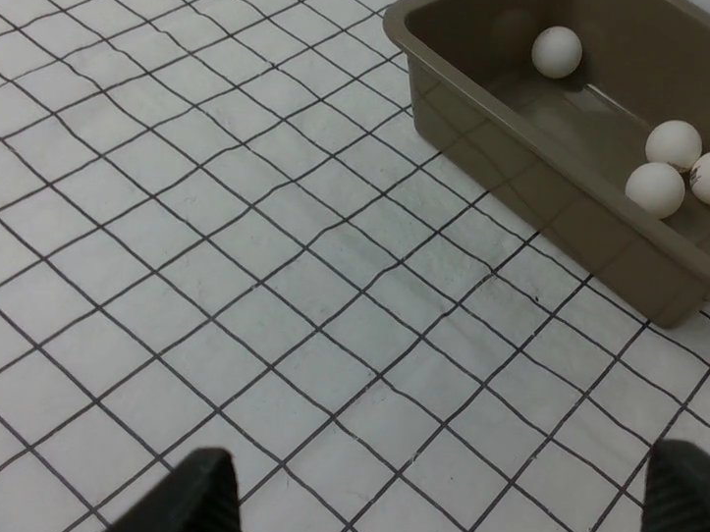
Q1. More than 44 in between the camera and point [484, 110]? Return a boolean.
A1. False

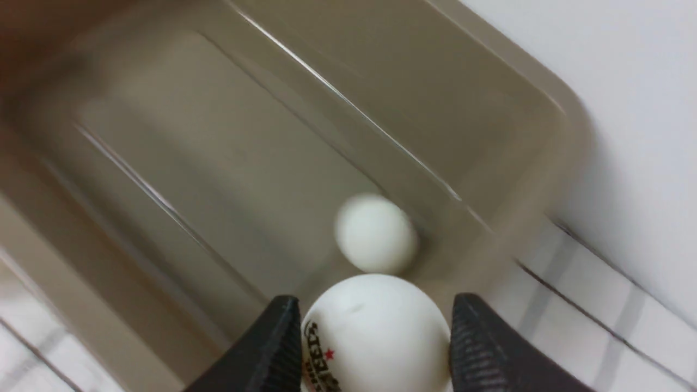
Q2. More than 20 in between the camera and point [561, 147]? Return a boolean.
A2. False

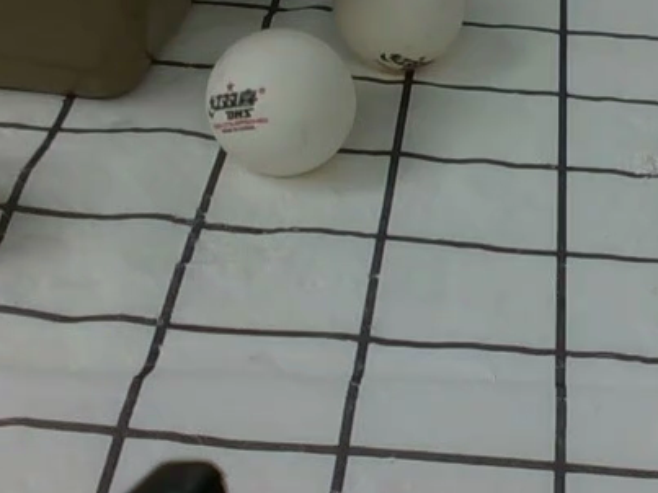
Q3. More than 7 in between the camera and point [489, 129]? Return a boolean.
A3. True

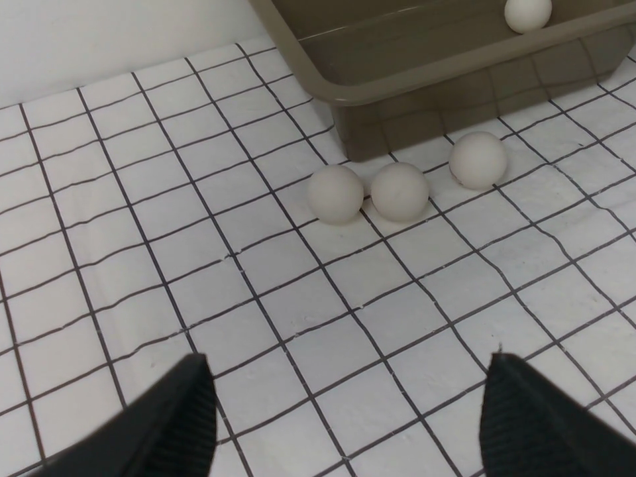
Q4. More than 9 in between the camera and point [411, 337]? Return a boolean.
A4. True

